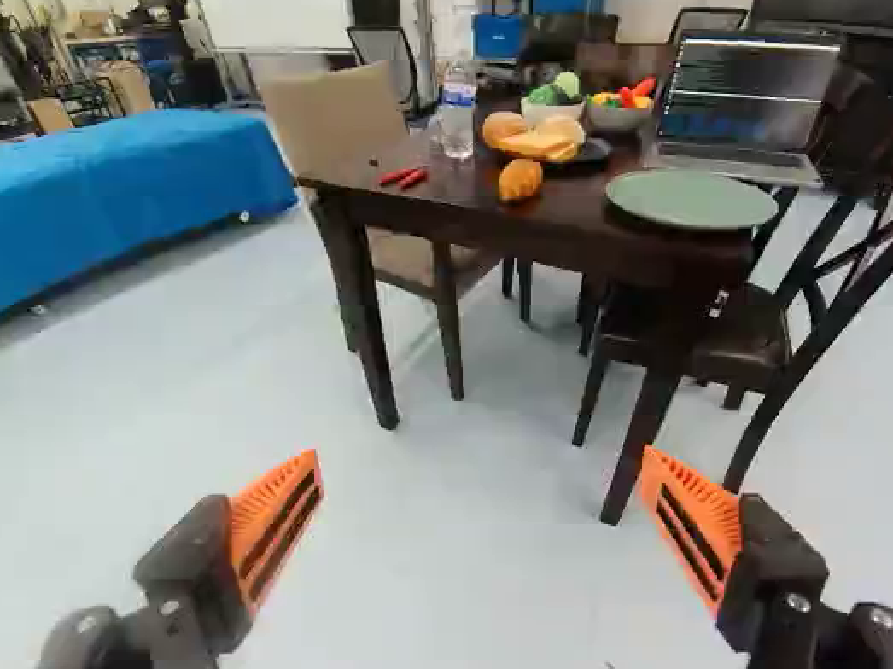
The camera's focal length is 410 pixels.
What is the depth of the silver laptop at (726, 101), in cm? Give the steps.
Real size ≈ 28.9 cm
Edge pixels: (667, 94), (818, 114)
Size in pixels = √((818 - 667)² + (114 - 94)²) = 152 px
Depth = focal length · real size / size in pixels = 410 · 28.9 / 152 = 78.0 cm
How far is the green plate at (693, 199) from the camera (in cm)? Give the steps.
Real size ≈ 24.5 cm
Edge pixels: (606, 192), (776, 207)
Size in pixels = √((776 - 606)² + (207 - 192)²) = 171 px
Depth = focal length · real size / size in pixels = 410 · 24.5 / 171 = 58.7 cm
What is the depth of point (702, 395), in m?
1.277
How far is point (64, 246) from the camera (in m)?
1.628
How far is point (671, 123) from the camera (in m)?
0.875
